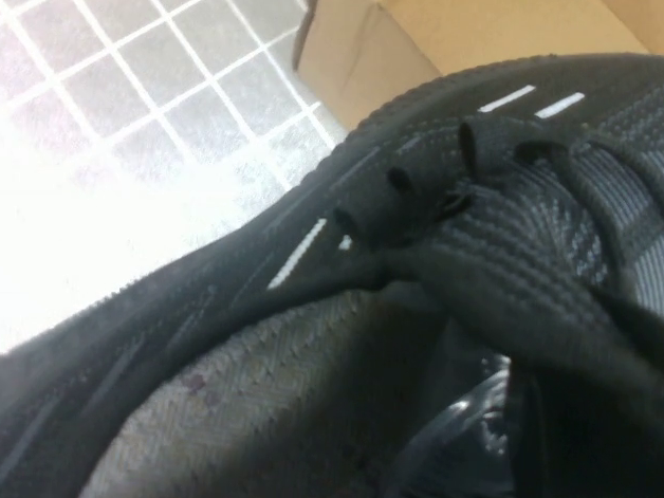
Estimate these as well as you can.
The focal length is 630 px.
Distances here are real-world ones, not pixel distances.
The direct distance between the spot at pixel column 249, row 155 and the spot at pixel column 77, row 113 works out to 10 centimeters.
The distance of the spot at pixel column 100, row 25 from the spot at pixel column 480, row 35 is about 24 centimeters.
Straight-line distance, the spot at pixel column 55, row 235 to the spot at pixel column 611, row 33: 39 centimeters.
Looking through the camera, the spot at pixel column 55, row 235 is about 37 centimeters away.
